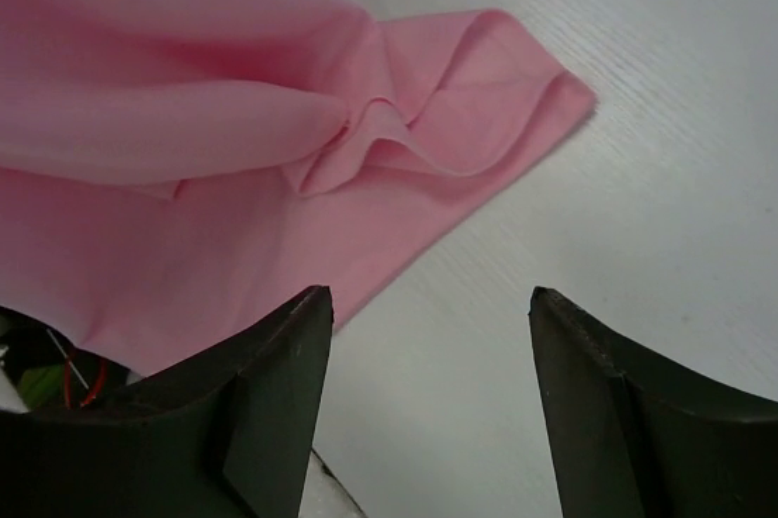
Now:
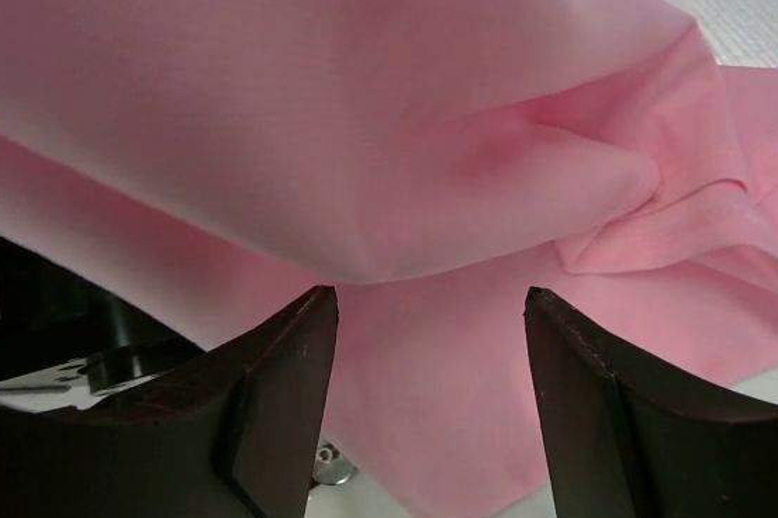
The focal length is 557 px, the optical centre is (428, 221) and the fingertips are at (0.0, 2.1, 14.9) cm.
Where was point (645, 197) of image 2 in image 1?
[340, 127]
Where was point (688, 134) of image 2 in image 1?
[361, 75]
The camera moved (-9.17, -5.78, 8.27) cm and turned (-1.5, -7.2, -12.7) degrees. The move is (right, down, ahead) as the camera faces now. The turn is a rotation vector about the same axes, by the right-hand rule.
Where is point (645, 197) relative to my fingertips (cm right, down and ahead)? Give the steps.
In image 1: (340, 127)
Lens distortion: small
With the camera's turn undone = (340, 127) rotated by (1.5, 7.2, 12.7) degrees = (434, 104)
Shift in x = 434 - 645 = -211 px
Pixels from centre = 434 - 428 = 6 px
Depth = (focal length * move right - pixels from centre * move ahead) / shift = (557 * (-9.17) - 6 * 8.27) / (-211) = (-5107.69 - 49.62) / (-211) = -5157.31 / (-211) = 24.4 cm
Right of the camera = (x - centre x) * depth / focal length = (645 - 428) * 24.4 / 557 = 9.5 cm
Down from the camera = (y - centre y) * depth / focal length = (197 - 221) * 24.4 / 557 = -1.1 cm
From the fingertips = (right, down, depth) - fingertips = (9.5, -1.1, 24.4) - (0.0, 2.1, 14.9) = (9.5, -3.2, 9.5) cm
Between the fingers? no
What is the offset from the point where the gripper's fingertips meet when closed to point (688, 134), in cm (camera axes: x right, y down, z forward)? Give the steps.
In image 1: (361, 75)
Lens distortion: small
With the camera's turn undone = (361, 75) rotated by (1.5, 7.2, 12.7) degrees = (466, 56)
Shift in x = 466 - 688 = -222 px
Pixels from centre = 466 - 428 = 38 px
Depth = (focal length * move right - pixels from centre * move ahead) / shift = (557 * (-9.17) - 38 * 8.27) / (-222) = (-5107.69 - 314.26) / (-222) = -5421.95 / (-222) = 24.4 cm
Right of the camera = (x - centre x) * depth / focal length = (688 - 428) * 24.4 / 557 = 11.4 cm
Down from the camera = (y - centre y) * depth / focal length = (134 - 221) * 24.4 / 557 = -3.8 cm
From the fingertips = (right, down, depth) - fingertips = (11.4, -3.8, 24.4) - (0.0, 2.1, 14.9) = (11.4, -5.9, 9.5) cm
Between the fingers? no
